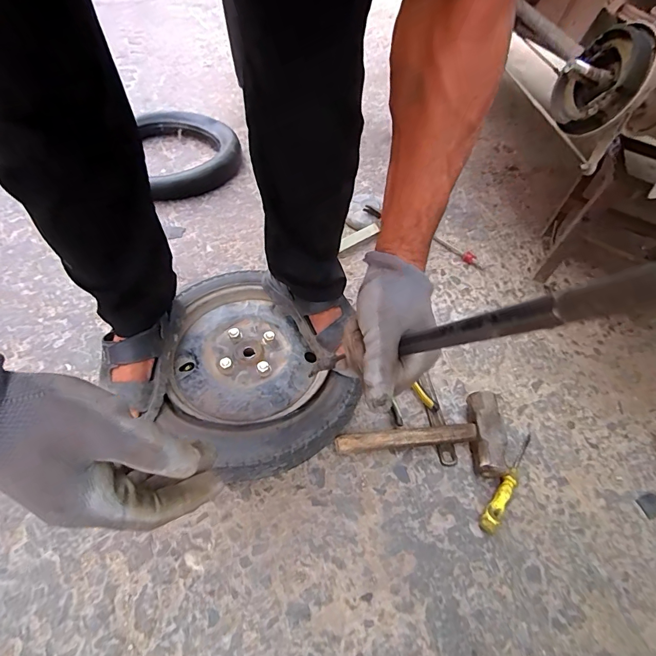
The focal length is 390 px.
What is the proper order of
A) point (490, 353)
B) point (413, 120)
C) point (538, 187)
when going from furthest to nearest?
point (538, 187) > point (490, 353) > point (413, 120)

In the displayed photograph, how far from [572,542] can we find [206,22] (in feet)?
8.746

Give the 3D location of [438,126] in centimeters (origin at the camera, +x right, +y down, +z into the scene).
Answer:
(8.5, -15.4, 29.9)

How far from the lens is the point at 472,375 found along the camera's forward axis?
80.6cm

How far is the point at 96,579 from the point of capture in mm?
557

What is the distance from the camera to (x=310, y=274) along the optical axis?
65.1 cm

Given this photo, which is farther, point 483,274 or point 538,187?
point 538,187

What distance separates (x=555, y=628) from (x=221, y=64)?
2.043 metres

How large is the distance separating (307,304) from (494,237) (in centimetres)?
66.4

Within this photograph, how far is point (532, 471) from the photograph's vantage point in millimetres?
690

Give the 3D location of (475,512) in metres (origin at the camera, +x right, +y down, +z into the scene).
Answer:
(0.243, 0.303, 0.642)

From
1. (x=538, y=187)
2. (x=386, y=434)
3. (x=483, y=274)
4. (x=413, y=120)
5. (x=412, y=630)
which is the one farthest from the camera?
(x=538, y=187)

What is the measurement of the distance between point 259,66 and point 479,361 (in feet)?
2.185

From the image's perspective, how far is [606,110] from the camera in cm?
55.0

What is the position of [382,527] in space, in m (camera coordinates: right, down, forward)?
(0.087, 0.317, 0.619)

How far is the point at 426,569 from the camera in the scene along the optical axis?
586 mm

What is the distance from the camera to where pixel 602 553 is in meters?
0.620

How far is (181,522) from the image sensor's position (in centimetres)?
60.6

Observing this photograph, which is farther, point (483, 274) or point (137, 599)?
point (483, 274)

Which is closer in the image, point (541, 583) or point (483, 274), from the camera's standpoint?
point (541, 583)

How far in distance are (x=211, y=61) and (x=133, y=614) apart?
76.58 inches

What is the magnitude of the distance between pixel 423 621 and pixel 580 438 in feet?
1.440

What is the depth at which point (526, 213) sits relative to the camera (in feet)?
3.902
